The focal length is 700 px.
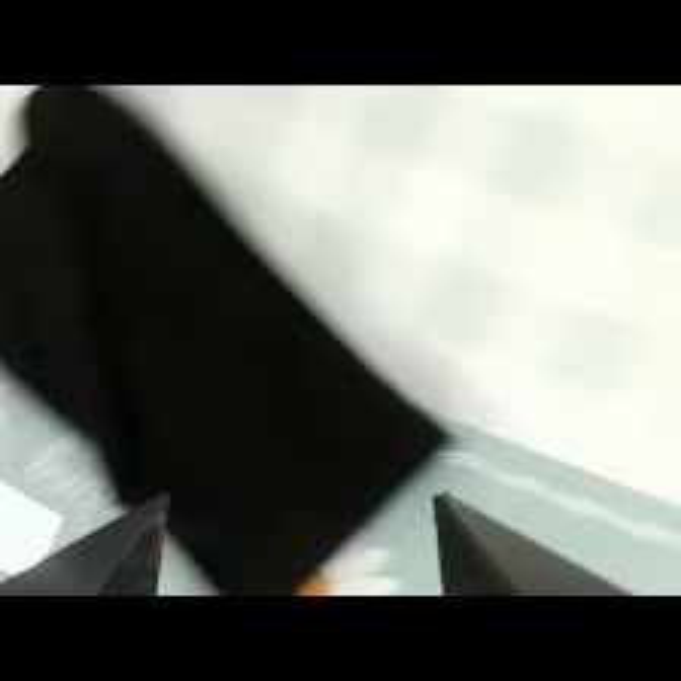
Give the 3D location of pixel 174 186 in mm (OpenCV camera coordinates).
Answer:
(-75, -120, 435)

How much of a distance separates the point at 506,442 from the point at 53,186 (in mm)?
336

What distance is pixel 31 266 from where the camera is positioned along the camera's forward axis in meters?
0.482

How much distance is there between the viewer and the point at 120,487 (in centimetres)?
49.0

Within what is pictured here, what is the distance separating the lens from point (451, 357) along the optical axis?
0.389m

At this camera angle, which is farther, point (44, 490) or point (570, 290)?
point (44, 490)

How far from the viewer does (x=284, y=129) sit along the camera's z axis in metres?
0.402

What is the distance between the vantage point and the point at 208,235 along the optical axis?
43.1 centimetres

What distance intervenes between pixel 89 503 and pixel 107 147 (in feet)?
0.812

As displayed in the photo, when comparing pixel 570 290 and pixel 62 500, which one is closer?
pixel 570 290

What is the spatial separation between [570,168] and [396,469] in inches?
7.34

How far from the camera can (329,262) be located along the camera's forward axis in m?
0.406

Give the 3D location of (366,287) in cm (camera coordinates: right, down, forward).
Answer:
(4.1, -5.2, 40.1)

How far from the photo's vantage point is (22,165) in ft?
1.555

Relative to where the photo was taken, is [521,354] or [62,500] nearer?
[521,354]

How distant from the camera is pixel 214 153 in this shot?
42.4 centimetres

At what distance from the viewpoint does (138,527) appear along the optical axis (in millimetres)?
167

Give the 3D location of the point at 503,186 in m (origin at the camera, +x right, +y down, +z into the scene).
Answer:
(0.107, -0.099, 0.361)

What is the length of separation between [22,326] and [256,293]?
184 mm

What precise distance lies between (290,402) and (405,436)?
0.238 feet

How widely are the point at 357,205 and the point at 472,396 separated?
0.126 meters
